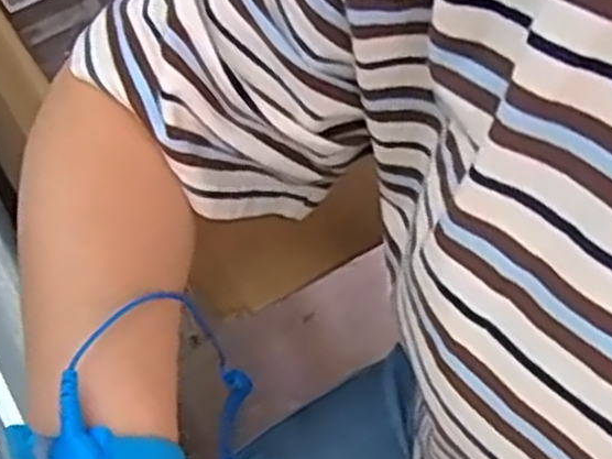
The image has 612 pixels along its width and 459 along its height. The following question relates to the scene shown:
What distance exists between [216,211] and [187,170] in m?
0.03

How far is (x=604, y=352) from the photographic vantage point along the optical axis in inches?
9.03

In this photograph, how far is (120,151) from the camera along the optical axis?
0.34 meters

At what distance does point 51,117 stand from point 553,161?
222 millimetres

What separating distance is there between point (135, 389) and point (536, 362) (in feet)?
0.42

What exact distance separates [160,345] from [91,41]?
0.14 meters

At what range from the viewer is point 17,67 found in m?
0.81

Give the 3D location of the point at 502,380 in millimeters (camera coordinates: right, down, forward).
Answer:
(56, 44, 257)

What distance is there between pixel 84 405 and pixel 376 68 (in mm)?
148

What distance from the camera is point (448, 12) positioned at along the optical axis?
25.8 centimetres

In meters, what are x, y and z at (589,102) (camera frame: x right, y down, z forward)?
(0.068, -0.030, 0.224)

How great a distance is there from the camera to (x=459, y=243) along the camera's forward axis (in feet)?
0.85

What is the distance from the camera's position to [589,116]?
22.5cm

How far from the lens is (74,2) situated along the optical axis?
2.667 feet

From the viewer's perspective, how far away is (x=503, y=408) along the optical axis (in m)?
0.26

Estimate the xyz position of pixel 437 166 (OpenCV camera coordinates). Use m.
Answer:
(0.042, -0.020, 0.290)

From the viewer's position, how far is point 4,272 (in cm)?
43.6

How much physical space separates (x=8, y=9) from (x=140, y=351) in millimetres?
596
